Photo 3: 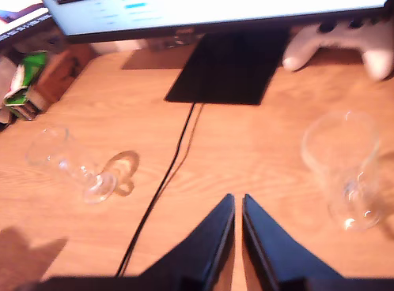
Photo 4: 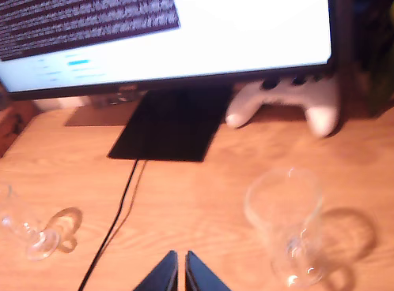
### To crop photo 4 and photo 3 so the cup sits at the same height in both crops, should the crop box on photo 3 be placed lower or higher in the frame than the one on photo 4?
Higher.

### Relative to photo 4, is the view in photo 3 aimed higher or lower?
Lower.

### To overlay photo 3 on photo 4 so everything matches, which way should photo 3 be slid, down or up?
Down.

